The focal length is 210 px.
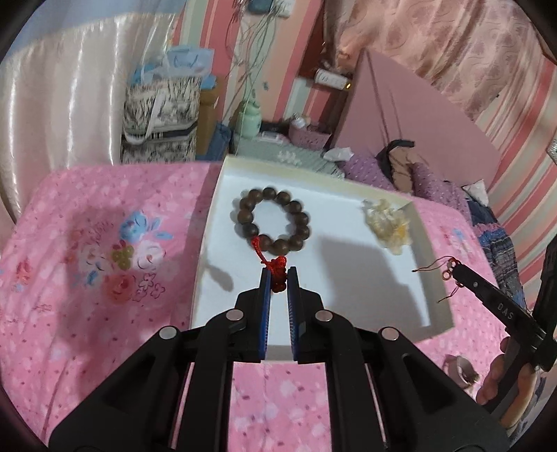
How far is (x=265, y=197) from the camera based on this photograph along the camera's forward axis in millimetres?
277

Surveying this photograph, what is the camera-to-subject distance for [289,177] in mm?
301

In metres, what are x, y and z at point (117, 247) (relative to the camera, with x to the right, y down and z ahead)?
(-0.161, 0.026, 0.172)

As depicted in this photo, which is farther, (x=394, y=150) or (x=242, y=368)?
(x=394, y=150)

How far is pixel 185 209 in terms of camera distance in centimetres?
24.1

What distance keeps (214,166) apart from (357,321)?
28.0cm

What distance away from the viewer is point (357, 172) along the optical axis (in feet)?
2.848

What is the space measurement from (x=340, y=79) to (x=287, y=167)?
2.613ft

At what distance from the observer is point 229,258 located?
22.2 cm

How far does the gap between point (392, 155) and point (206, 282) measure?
1067mm

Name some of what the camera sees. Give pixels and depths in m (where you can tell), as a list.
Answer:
- cream flower ornament (386, 222): 0.299 m
- green jar (251, 120): 0.862 m
- white tray (348, 278): 0.245 m
- red knotted cord charm (279, 278)
- pink floral bedspread (104, 260): 0.157 m
- brown bead bracelet (273, 219)

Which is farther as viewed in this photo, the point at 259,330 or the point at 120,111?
the point at 120,111

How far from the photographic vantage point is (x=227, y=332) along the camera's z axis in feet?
0.205

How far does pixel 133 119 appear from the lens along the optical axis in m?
0.429

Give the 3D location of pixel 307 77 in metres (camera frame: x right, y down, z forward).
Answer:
(0.136, -0.651, 0.807)

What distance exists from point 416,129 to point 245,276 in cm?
120.7

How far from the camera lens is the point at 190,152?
1.965 feet

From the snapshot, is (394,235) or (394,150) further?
(394,150)
